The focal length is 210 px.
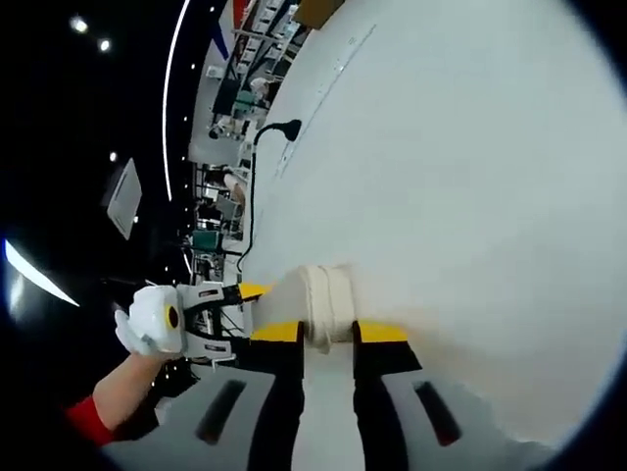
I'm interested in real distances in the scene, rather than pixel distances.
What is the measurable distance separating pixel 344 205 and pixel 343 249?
0.116ft

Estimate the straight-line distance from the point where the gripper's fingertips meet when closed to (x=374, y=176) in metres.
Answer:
0.095

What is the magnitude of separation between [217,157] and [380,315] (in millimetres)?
6675

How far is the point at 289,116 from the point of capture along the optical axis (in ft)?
1.304

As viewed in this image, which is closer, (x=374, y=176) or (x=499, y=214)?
(x=499, y=214)

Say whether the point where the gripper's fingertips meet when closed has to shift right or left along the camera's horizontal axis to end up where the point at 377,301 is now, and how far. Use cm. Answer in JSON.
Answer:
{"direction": "right", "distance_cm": 2.1}

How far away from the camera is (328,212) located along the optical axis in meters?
0.186

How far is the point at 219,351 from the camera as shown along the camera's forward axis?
196 millimetres

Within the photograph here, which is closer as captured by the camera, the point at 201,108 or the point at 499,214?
the point at 499,214

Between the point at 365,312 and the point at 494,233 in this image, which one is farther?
the point at 365,312

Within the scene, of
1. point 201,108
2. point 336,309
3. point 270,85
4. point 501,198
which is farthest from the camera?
point 201,108

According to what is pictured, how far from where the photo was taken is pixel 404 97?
115 millimetres

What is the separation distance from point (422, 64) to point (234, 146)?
21.003 ft

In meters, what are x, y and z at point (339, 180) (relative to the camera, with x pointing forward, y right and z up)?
(0.177, 0.013, 0.043)

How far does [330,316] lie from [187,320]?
0.687 feet

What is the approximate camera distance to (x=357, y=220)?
148mm

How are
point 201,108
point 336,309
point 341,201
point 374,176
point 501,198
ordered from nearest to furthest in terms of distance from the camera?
point 501,198 → point 336,309 → point 374,176 → point 341,201 → point 201,108

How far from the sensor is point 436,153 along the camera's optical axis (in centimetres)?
9.3

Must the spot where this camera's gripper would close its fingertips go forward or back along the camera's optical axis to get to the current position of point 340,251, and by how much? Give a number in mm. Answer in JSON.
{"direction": "forward", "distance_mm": 34}

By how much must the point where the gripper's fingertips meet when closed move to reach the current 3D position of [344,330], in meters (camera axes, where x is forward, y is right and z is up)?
(-0.015, 0.000, -0.004)

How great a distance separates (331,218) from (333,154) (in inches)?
2.55

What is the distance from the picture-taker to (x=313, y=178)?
229mm

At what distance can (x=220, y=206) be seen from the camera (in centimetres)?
337.4

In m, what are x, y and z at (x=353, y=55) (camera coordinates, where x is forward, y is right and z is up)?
(0.187, 0.035, 0.214)

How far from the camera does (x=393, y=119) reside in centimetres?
12.4

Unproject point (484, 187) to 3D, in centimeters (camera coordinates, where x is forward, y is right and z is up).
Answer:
(6.9, 6.9, 1.8)

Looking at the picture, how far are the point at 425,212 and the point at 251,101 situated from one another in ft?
14.493
